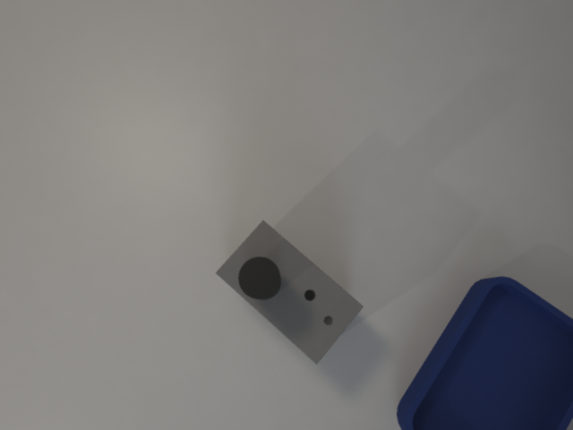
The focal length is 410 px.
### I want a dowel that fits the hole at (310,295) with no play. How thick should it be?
about 0.009 m

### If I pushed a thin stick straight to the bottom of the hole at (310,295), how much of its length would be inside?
about 0.012 m

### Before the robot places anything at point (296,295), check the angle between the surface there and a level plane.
about 0°

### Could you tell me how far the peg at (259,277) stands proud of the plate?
about 0.047 m

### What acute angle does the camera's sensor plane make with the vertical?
about 78°

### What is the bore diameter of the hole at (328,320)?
about 0.007 m

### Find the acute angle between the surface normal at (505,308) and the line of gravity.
about 0°

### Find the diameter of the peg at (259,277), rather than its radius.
about 0.029 m

